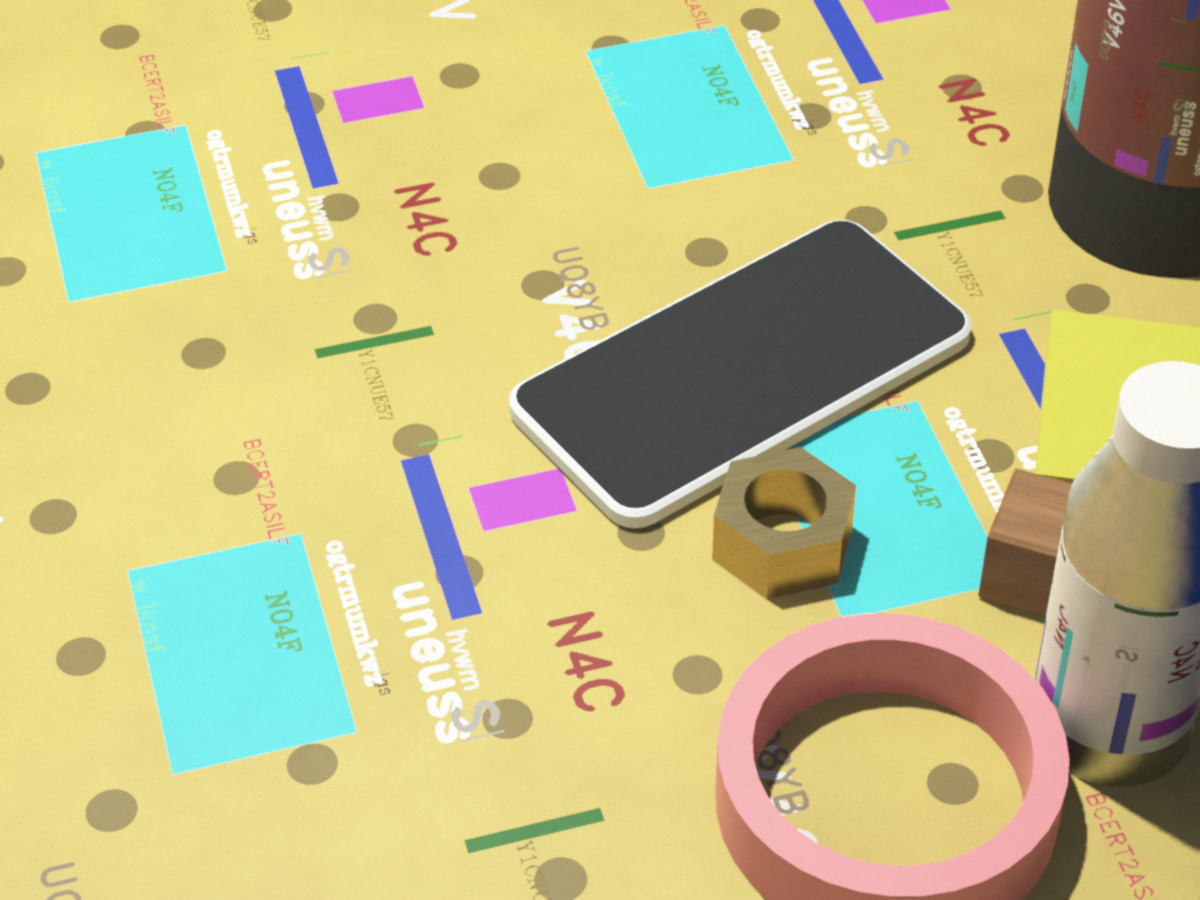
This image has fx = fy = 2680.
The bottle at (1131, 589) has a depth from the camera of 68.6 centimeters.
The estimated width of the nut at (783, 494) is 4.0 centimeters.
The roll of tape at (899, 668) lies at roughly 76.0 centimeters from the camera.
